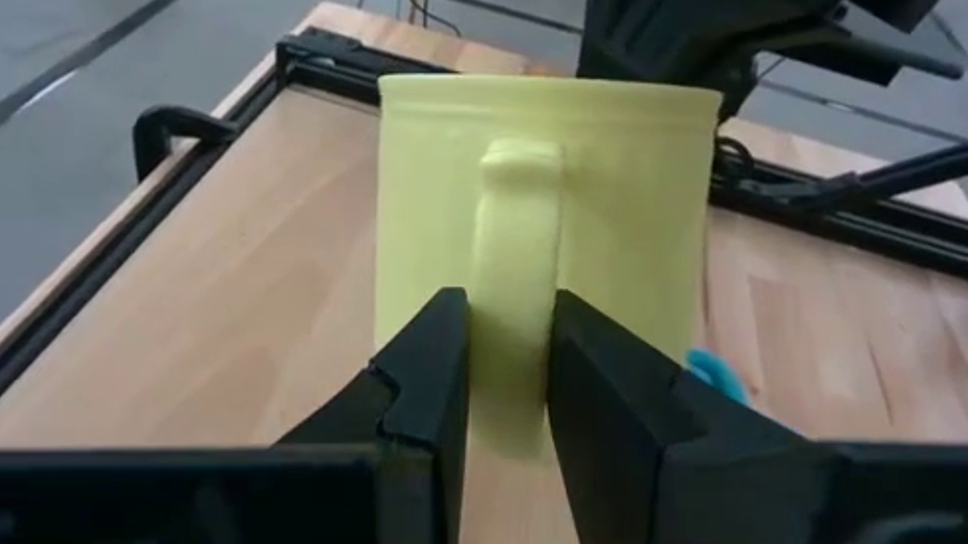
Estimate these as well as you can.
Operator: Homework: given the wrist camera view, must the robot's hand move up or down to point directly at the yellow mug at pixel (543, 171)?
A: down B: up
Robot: B
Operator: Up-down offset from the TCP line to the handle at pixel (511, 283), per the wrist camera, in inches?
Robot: up by 0.4 inches
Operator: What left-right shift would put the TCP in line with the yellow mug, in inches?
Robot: right by 0.2 inches
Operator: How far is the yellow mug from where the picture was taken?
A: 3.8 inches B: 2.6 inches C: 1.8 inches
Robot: A
